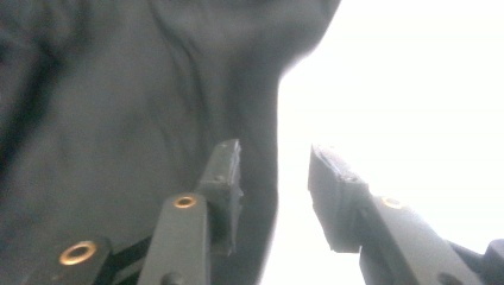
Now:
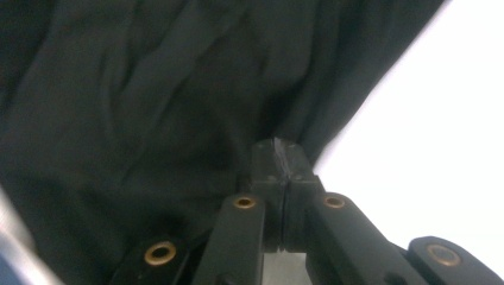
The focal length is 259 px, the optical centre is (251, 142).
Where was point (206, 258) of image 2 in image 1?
on the gripper
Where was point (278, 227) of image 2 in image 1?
on the gripper
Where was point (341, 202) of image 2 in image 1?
on the gripper
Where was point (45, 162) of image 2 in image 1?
out of view
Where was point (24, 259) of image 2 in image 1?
out of view
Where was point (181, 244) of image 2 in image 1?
on the gripper
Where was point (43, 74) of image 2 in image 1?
out of view
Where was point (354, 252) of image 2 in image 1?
on the gripper
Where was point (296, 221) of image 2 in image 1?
on the gripper
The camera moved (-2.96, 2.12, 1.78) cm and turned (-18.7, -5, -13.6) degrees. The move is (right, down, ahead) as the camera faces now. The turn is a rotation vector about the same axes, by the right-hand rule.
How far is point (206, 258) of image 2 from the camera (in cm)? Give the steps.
Match in image 1: it moves with the camera, so can't triangulate
Depth by eye ≈ 5.1 cm
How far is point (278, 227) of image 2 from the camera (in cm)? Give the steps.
Match in image 1: it moves with the camera, so can't triangulate
Depth by eye ≈ 8.0 cm
